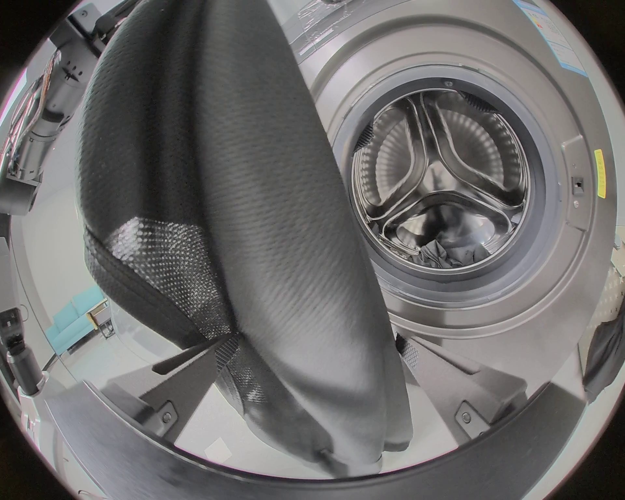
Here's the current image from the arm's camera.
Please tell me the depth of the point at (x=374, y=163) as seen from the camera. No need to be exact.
0.48 m
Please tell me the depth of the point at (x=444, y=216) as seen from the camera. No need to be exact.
0.43 m
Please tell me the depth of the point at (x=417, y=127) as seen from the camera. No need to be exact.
0.34 m
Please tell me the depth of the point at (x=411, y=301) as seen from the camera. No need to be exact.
0.26 m
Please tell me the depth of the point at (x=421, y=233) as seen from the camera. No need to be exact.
0.49 m
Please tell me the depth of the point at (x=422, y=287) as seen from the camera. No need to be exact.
0.25 m
